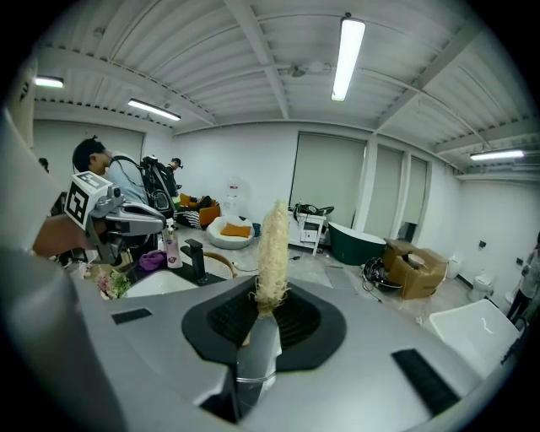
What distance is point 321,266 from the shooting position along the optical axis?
2.06 m

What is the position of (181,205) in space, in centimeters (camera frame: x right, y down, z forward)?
(-272.9, -32.6, 337.5)

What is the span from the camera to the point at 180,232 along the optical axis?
261.8cm

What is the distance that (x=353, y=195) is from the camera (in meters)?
2.61

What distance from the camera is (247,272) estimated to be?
175.1 cm

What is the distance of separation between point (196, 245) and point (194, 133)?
14.238 feet

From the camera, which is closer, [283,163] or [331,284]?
[331,284]

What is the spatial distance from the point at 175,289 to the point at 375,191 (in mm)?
3526

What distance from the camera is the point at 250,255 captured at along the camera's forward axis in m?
2.20

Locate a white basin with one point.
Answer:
[161,284]

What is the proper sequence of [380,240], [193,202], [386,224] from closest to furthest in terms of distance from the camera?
[380,240] < [386,224] < [193,202]

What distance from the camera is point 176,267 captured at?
547mm

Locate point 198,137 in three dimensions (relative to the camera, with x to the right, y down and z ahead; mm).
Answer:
(-2218, -2391, 3172)

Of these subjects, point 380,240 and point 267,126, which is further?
point 267,126

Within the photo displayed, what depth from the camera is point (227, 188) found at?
9.551ft

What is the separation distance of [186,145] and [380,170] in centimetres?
545.5

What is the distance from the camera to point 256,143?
2838mm

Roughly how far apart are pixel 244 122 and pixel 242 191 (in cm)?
169.0

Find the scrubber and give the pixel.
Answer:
[272, 252]

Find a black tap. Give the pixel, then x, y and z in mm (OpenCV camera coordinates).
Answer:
(197, 261), at (-330, 202, 496)
